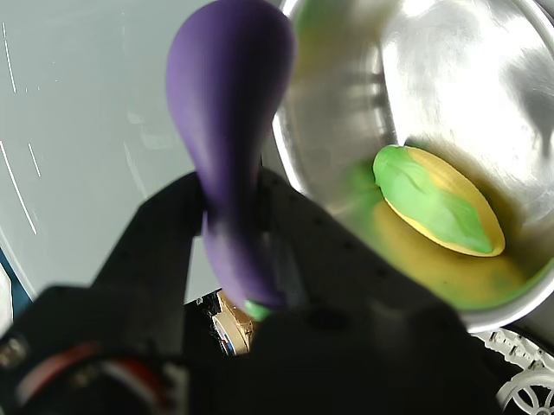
(1) Compute the depth of the pan at (x=346, y=94) in camera coordinates.
Solution: 26.5 cm
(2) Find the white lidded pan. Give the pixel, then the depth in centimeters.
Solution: This image doesn't seem to have a white lidded pan in it.
(3) Which of the point at (x=441, y=176) and the point at (x=26, y=59) is at the greater distance from the camera?
Solution: The point at (x=26, y=59)
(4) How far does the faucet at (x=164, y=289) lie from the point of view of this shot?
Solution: I don't see the faucet anywhere in the frame.
